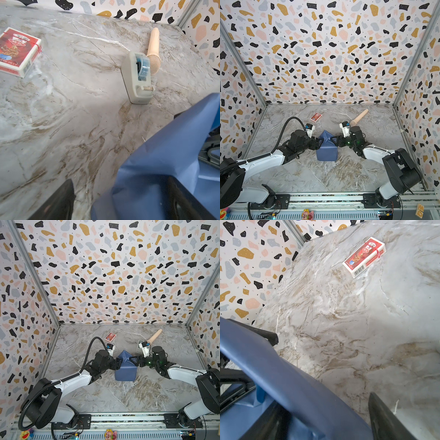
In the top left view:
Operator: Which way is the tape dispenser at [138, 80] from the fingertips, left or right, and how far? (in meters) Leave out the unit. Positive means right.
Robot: 0.042
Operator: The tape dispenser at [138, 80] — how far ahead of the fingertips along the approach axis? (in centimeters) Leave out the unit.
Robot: 22.6
